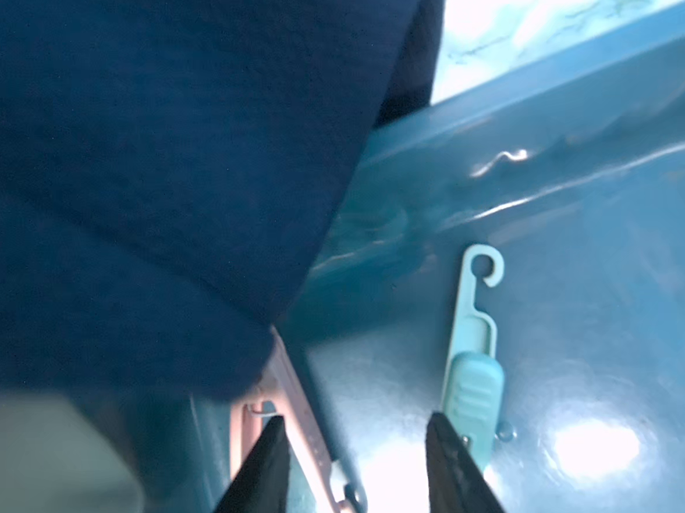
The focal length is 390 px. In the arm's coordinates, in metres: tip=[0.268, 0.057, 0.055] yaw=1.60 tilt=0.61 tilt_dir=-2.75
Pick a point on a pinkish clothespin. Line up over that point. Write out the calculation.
Pinkish clothespin: pixel (308, 448)
Going straight down, the gripper lands at: (375, 386)
Offset right in the picture ≈ -0.017 m
Offset up in the picture ≈ -0.013 m
Picture right, in the arm's axes = (cos(yaw), sin(yaw)) = (cos(1.60), sin(1.60)) = (-0.029, 1.000)
Picture up, in the arm's axes = (-sin(yaw), cos(yaw)) = (-1.000, -0.029)
Move = offset right × picture right + offset up × picture up = -0.017 × (-0.029, 1.000) + (-0.013) × (-1.000, -0.029) = (0.013, -0.017) m
Target = tip + move = (0.268, 0.057) + (0.013, -0.017) = (0.281, 0.040) m
Length of the move = √(0.013² + (-0.017)²) = 0.021 m
Lined up to begin with (within 0.02 m)? 0.021 ≥ 0.02, so no
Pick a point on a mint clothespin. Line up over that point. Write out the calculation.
Mint clothespin: pixel (472, 357)
Going straight down, the gripper lands at: (375, 386)
Offset right in the picture ≈ 0.031 m
Offset up in the picture ≈ 0.015 m
Picture right, in the arm's axes = (cos(yaw), sin(yaw)) = (cos(1.60), sin(1.60)) = (-0.029, 1.000)
Picture up, in the arm's axes = (-sin(yaw), cos(yaw)) = (-1.000, -0.029)
Move = offset right × picture right + offset up × picture up = 0.031 × (-0.029, 1.000) + 0.015 × (-1.000, -0.029) = (-0.016, 0.031) m
Target = tip + move = (0.268, 0.057) + (-0.016, 0.031) = (0.252, 0.088) m
Length of the move = √((-0.016)² + 0.031²) = 0.035 m
Lined up to begin with (within 0.02 m)? 0.035 ≥ 0.02, so no
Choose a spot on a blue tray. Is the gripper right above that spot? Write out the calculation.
Blue tray: pixel (671, 357)
Going straight down, the gripper lands at: (375, 386)
Offset right in the picture ≈ 0.088 m
Offset up in the picture ≈ 0.014 m
Picture right, in the arm's axes = (cos(yaw), sin(yaw)) = (cos(1.60), sin(1.60)) = (-0.029, 1.000)
Picture up, in the arm's axes = (-sin(yaw), cos(yaw)) = (-1.000, -0.029)
Move = offset right × picture right + offset up × picture up = 0.088 × (-0.029, 1.000) + 0.014 × (-1.000, -0.029) = (-0.017, 0.088) m
Target = tip + move = (0.268, 0.057) + (-0.017, 0.088) = (0.251, 0.145) m
Length of the move = √((-0.017)² + 0.088²) = 0.090 m
Lined up (within 0.02 m)? 0.090 ≥ 0.02, so no
